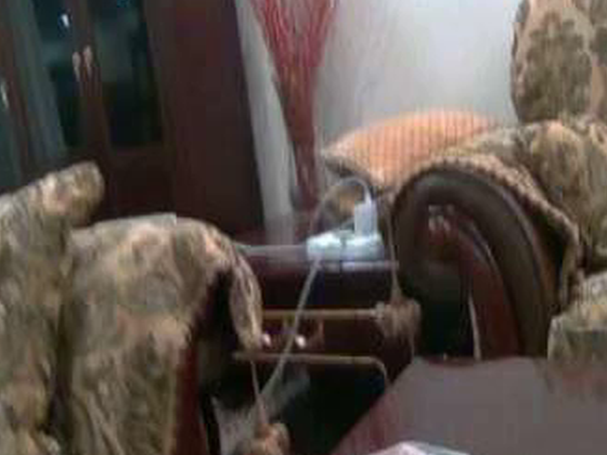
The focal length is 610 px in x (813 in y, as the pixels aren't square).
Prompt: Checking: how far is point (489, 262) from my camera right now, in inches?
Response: 45.2 in.

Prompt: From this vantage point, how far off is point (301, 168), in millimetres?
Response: 2190 mm.

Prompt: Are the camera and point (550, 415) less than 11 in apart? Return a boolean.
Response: False

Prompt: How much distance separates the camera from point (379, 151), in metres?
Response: 1.674 m.

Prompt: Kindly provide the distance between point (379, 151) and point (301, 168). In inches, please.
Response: 22.1 in.

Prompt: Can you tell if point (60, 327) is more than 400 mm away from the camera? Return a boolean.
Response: True

